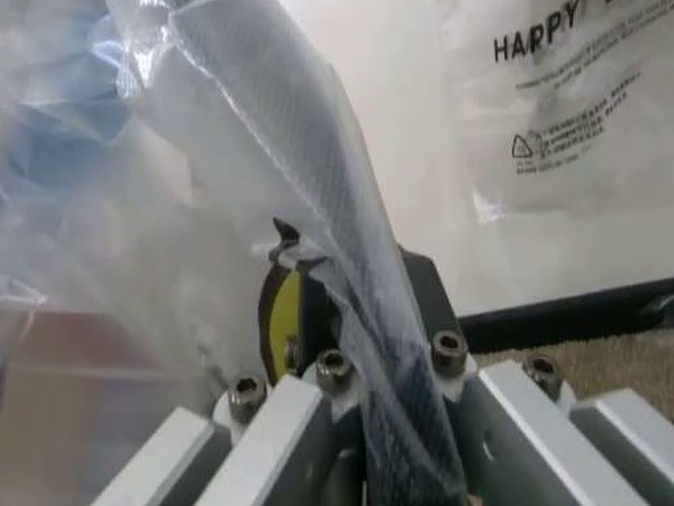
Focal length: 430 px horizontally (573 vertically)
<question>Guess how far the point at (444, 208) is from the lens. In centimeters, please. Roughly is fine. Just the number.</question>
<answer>50</answer>
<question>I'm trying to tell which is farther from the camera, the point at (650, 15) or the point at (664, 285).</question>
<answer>point at (664, 285)</answer>
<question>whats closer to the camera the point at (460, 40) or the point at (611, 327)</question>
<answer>point at (460, 40)</answer>
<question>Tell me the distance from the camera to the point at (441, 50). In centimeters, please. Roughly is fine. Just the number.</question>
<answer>41</answer>
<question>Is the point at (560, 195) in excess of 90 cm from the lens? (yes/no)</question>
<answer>No.</answer>
